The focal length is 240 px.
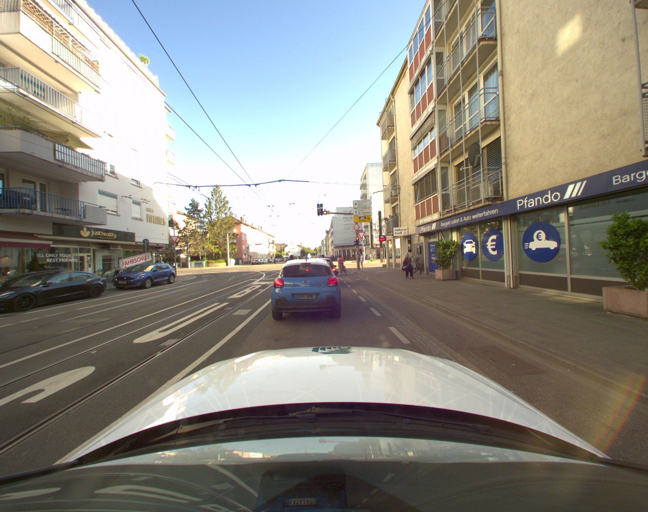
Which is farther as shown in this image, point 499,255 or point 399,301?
point 499,255

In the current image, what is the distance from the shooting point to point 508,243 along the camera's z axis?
824 centimetres

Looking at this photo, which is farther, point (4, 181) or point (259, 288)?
point (4, 181)

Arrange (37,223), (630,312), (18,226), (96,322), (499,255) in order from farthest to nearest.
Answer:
(37,223) → (18,226) → (499,255) → (96,322) → (630,312)

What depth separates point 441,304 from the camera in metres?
6.66

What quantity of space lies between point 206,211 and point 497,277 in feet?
210

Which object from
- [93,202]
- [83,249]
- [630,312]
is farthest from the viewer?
[83,249]

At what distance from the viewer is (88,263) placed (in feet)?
55.0

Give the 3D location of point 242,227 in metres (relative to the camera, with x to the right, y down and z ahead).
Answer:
(-25.25, -7.73, 71.18)

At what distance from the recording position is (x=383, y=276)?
1501 cm

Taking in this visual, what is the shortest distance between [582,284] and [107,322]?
12312 mm

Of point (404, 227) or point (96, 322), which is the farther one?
point (404, 227)

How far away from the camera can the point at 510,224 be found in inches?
322

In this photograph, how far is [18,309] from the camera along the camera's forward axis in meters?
8.97

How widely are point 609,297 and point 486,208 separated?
460 centimetres

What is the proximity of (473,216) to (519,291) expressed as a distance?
10.7 feet

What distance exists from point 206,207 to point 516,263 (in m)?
63.3

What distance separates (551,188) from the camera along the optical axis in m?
6.26

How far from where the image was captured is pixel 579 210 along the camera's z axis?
8.32m

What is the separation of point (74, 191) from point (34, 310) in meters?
9.70

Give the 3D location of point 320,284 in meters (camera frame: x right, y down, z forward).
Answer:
(-0.19, 0.69, 5.72)

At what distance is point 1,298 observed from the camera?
863 centimetres

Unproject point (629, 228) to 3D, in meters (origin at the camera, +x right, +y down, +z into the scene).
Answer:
(5.46, -0.47, 4.40)
